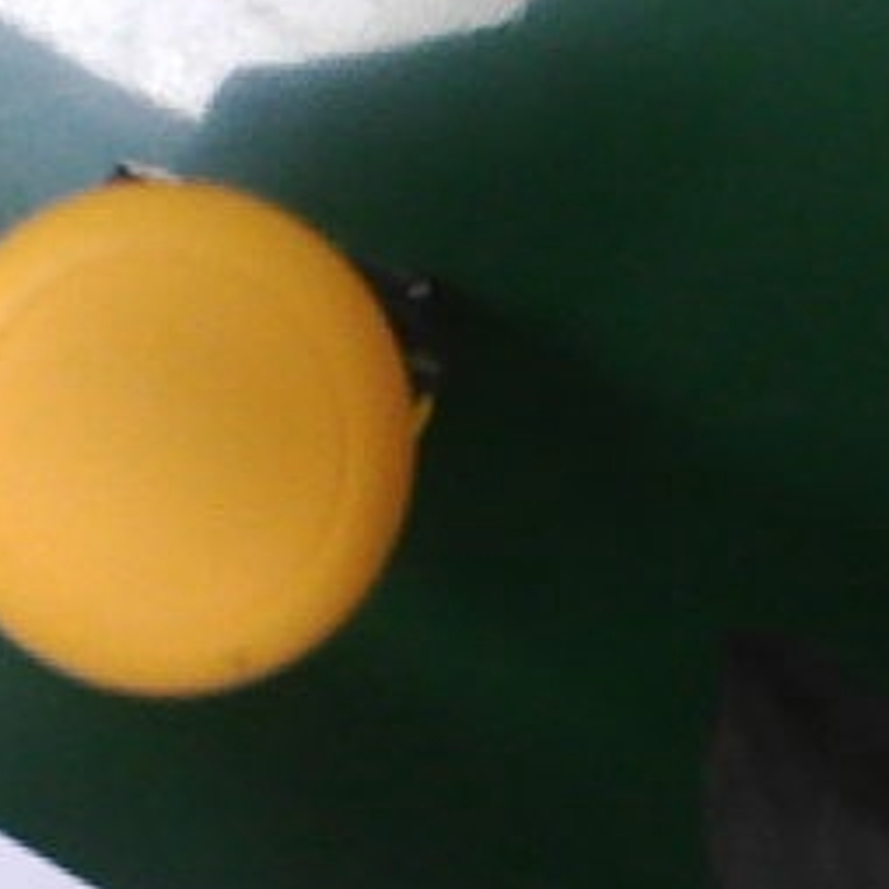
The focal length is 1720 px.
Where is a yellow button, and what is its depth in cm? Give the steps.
Pixel: (166, 414)
Edge pixels: (166, 183), (166, 694)
Size in the image = 694 - 183 = 511 px
Physical size ≈ 3.6 cm
Depth = focal length × physical size / size in the image = 1720 × 3.6 / 511 = 12.1 cm
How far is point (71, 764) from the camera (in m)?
0.208
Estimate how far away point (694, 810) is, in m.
0.201
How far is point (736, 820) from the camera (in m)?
0.111
